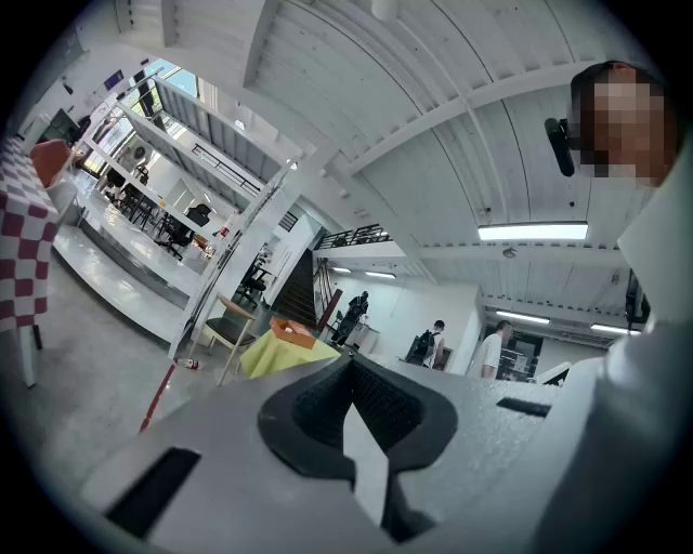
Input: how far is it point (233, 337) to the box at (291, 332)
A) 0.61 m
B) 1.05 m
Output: A)
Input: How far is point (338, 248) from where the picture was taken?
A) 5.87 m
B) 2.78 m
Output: A)
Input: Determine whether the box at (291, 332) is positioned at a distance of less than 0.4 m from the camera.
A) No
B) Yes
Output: A)
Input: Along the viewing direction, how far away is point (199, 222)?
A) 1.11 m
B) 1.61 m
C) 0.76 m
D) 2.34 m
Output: D)
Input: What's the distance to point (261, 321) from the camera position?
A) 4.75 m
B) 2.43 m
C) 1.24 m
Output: B)
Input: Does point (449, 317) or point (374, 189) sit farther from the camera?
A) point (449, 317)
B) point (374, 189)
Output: A)
